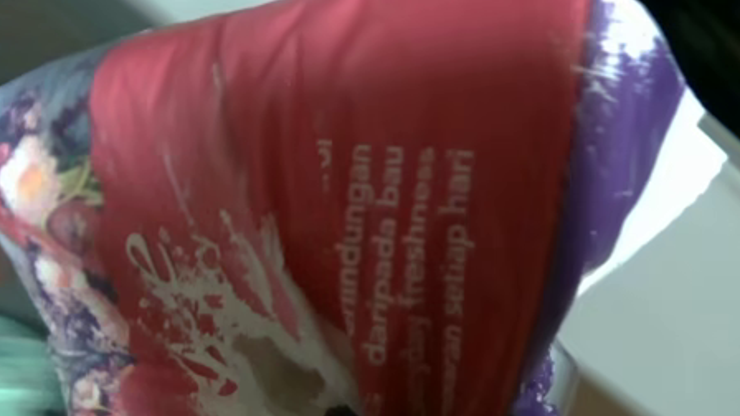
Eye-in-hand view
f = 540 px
Relative to the camera, pixel (x=630, y=354) sits at a depth of 28.6 inches.
Relative to the camera, pixel (x=638, y=258) sits at a depth of 24.1 inches.
Relative to the camera, pixel (x=2, y=61) sits at a depth of 16.1 inches.
Relative to the camera, pixel (x=664, y=263) sits at a depth of 23.7 inches.
Relative to the camera, pixel (x=699, y=362) sits at a depth of 26.9 inches.
Relative to the camera, pixel (x=2, y=43) sits at a depth of 15.5 inches.
